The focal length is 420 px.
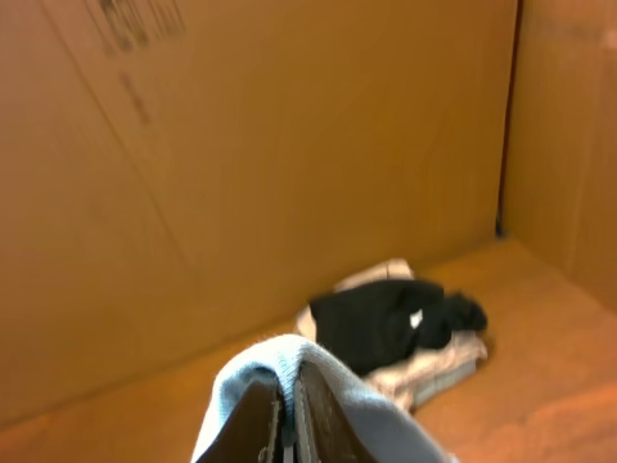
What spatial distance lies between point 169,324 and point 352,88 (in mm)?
572

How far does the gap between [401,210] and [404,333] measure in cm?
25.9

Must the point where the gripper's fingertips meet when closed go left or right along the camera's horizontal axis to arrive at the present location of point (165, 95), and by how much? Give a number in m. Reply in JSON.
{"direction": "left", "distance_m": 0.200}

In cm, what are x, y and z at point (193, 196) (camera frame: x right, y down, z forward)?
(-19.3, -5.9, 68.8)

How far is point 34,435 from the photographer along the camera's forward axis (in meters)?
0.848

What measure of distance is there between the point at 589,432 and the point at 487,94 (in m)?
0.559

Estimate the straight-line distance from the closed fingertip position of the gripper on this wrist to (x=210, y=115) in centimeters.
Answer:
58.5

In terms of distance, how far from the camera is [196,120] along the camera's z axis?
0.618 metres

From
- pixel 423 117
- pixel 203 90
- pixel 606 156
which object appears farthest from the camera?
pixel 423 117

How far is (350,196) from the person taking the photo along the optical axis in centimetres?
79.3

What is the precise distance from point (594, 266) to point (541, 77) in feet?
1.123

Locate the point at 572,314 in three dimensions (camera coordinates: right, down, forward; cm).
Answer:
(47.6, 15.0, 77.4)

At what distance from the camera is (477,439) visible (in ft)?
2.100

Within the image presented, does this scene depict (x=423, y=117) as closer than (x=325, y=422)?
No

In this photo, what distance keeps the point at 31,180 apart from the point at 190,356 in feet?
1.630

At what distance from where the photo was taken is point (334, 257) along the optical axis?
871 mm

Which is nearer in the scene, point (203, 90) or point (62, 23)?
point (62, 23)

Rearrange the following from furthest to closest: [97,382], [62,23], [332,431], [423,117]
[97,382] > [423,117] > [62,23] > [332,431]

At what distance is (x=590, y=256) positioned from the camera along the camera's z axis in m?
0.758

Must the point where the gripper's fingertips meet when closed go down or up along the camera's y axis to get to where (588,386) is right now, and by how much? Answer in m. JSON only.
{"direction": "down", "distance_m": 0.205}

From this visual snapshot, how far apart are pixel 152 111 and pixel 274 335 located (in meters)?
0.537

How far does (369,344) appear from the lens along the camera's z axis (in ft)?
2.300

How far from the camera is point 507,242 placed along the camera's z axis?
967 mm

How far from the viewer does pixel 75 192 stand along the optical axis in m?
0.619

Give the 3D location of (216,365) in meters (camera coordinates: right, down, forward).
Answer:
(-0.198, 0.288, 0.886)

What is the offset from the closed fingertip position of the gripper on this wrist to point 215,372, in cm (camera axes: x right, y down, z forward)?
(-19.3, 26.4, 77.9)

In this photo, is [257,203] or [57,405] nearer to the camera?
[257,203]
